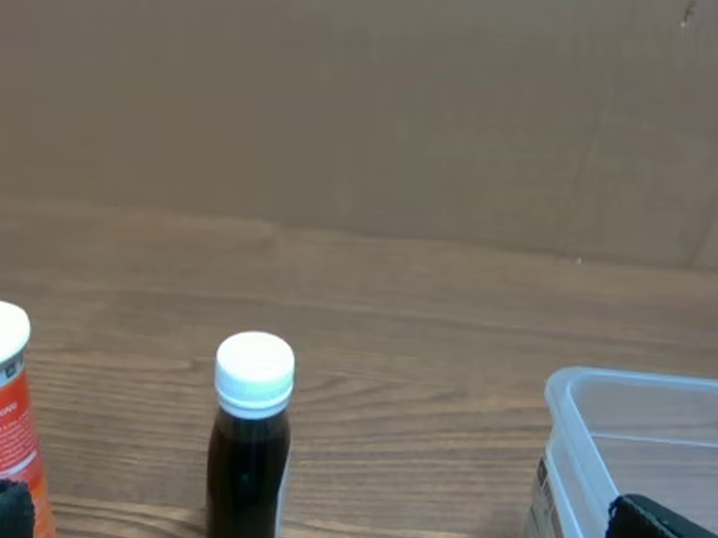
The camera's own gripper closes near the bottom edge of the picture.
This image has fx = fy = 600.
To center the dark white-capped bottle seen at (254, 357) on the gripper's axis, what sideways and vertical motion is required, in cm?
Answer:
Left 2.3 centimetres / down 4.3 centimetres.
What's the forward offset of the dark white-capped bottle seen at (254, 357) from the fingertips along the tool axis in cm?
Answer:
12.1 centimetres.
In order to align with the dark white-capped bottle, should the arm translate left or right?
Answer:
Left.
